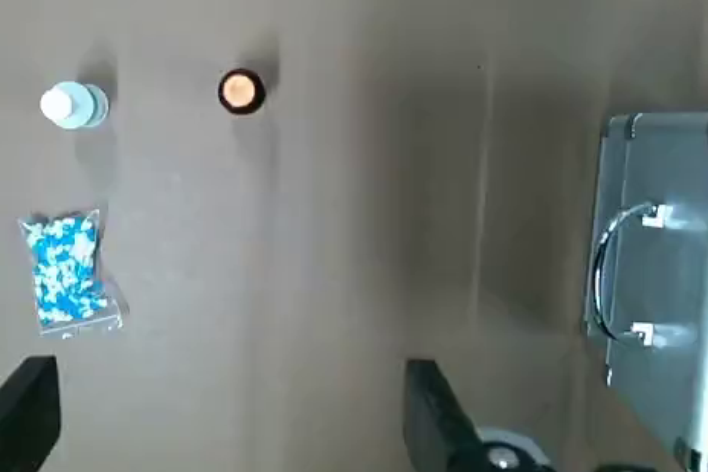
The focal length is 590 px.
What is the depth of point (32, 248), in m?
0.651
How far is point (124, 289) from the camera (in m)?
0.664
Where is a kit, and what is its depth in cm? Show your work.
Pixel: (675, 320)
Edge pixels: (668, 112), (668, 443)
Size in pixels = 443 - 112 = 331 px
Real size ≈ 26.3 cm
Distance from the camera = focal length · real size / size in pixels = 590 · 26.3 / 331 = 46.9 cm
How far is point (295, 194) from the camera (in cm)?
65.1
